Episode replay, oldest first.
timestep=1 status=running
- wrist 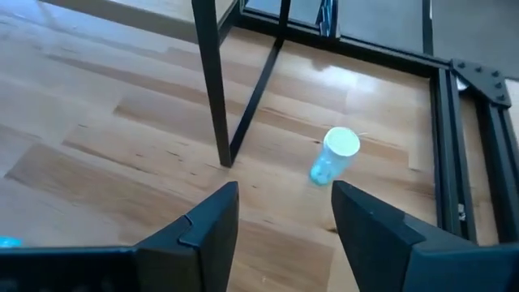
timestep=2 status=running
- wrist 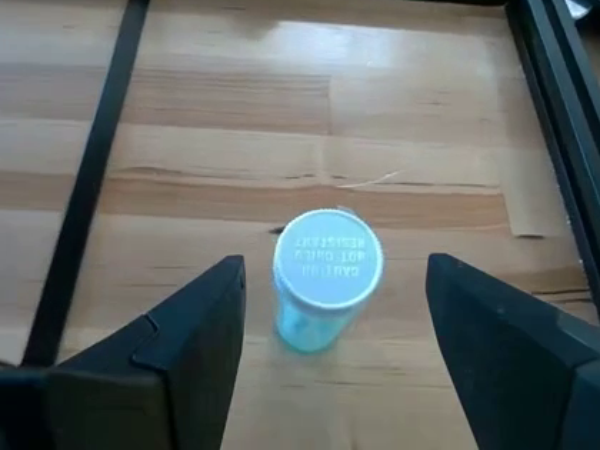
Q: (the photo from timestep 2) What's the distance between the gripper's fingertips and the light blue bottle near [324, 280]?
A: approx. 0.2 inches
